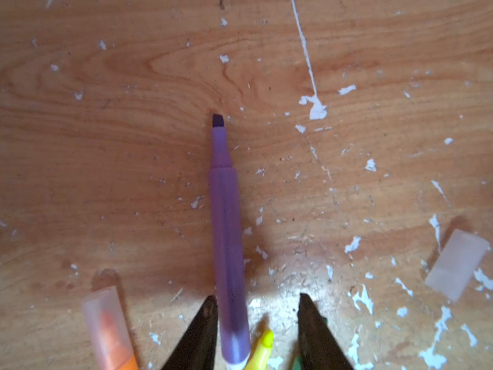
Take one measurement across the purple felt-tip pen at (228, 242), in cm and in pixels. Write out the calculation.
Actual span ≈ 1.6 cm
Edge pixels: (212, 244), (242, 241)
Span in the image = sqrt((242 - 212)^2 + (244 - 241)^2) = 30 px
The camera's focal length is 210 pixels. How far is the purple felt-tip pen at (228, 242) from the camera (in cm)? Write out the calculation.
Distance from the camera = focal length * actual span / span in the image = 210 * 1.6 / 30 = 11.2 cm
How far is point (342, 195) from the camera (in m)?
0.123
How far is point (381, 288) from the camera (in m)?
0.127
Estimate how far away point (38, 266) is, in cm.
11.2
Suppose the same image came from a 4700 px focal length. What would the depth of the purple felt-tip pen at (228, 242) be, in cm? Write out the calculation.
Distance from the camera = focal length * actual span / span in the image = 4700 * 1.6 / 30 = 250.7 cm
